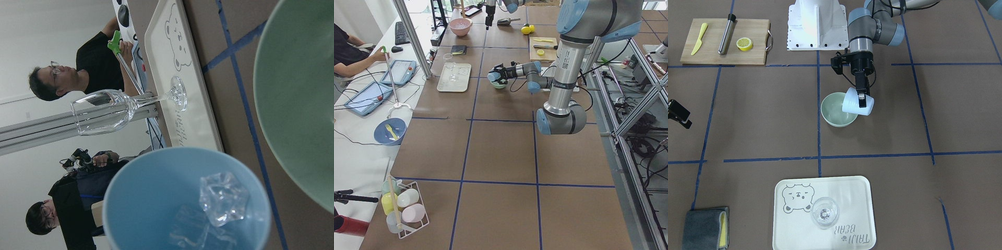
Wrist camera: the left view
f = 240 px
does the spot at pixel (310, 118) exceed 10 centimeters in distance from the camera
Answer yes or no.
Yes.
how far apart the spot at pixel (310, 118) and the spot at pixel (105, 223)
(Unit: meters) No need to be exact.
0.16 meters.
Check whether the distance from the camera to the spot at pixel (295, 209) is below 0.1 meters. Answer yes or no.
No.
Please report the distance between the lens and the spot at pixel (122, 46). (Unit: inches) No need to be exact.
44 inches.
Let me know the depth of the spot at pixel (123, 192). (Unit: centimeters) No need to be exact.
18 centimeters.
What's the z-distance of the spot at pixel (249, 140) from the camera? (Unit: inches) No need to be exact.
12 inches.
